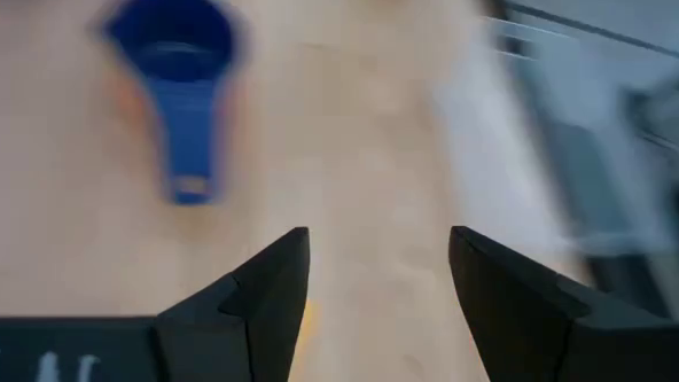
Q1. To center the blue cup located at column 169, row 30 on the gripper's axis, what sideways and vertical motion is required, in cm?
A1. 12.0 centimetres left and 6.1 centimetres up

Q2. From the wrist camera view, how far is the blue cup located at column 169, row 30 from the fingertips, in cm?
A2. 20.4 centimetres

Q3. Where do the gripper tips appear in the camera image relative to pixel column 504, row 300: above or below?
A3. above

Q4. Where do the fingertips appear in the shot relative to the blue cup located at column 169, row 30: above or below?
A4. below

